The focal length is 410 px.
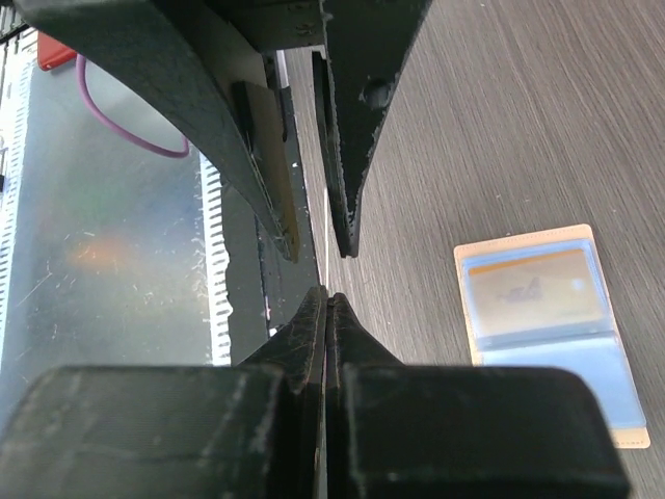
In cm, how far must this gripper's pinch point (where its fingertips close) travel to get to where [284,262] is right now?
26.2

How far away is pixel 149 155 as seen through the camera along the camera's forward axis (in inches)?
20.64

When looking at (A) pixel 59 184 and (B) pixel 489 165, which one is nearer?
(B) pixel 489 165

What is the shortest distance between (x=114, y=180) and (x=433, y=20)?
0.437 meters

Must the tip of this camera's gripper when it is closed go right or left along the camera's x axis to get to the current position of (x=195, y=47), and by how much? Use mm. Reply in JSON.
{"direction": "left", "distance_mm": 25}

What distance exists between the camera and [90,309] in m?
0.491

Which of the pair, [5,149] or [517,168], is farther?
[5,149]

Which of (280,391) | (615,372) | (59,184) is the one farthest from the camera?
(59,184)

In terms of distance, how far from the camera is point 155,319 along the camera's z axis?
0.450 meters

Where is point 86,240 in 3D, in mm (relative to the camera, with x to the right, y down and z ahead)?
(-323, -11, 527)

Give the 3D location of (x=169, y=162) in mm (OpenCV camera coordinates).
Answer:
(-205, -108, 506)

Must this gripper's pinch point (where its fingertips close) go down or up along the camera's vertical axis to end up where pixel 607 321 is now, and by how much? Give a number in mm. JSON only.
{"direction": "down", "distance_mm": 34}

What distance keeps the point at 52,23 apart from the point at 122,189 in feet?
1.689

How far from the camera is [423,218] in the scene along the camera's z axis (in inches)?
14.37

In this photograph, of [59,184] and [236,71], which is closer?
[236,71]

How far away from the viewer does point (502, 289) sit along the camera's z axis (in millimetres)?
319

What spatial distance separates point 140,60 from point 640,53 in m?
0.402

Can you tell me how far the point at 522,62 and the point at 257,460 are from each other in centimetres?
41.9

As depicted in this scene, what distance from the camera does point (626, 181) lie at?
0.311 metres

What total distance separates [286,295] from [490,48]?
306 mm

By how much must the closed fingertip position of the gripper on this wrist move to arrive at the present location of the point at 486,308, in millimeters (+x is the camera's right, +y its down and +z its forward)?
(123, 29, 171)

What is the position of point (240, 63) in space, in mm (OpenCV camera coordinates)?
(-25, -50, 108)

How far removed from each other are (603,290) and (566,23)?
241 mm

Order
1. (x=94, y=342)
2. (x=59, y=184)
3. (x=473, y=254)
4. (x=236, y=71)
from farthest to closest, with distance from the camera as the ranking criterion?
(x=59, y=184) → (x=94, y=342) → (x=473, y=254) → (x=236, y=71)

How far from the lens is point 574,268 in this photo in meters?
0.303

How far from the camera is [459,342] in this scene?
328 mm

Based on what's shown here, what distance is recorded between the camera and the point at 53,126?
2.056 feet
